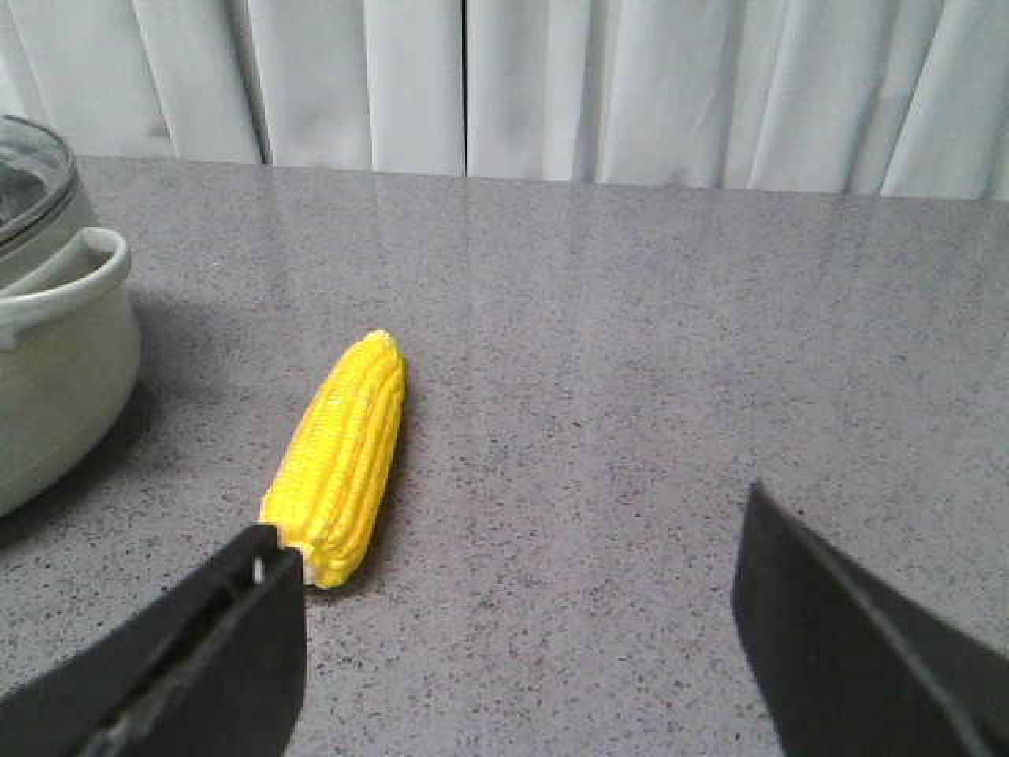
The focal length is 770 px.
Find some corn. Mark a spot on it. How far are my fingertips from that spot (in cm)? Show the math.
Where the fingertips would meet: at (519, 573), depth ≈ 11.7 cm
Corn: at (320, 503), depth ≈ 33.2 cm
Forward = object depth − fingertip depth = 33.2 − 11.7 = 21.5 cm
Right of the fingertips ≈ -7.9 cm
Down from the fingertips ≈ 2.9 cm
Total distance = √(forward² + right² + down²) = √(21.5² + (-7.9)² + 2.9²) = 23.1 cm
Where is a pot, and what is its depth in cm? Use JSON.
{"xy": [68, 327], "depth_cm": 35.4}
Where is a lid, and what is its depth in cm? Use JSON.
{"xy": [37, 158], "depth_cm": 42.1}
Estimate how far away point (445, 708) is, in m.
0.307
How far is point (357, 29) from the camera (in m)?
0.685
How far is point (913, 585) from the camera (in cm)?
36.0
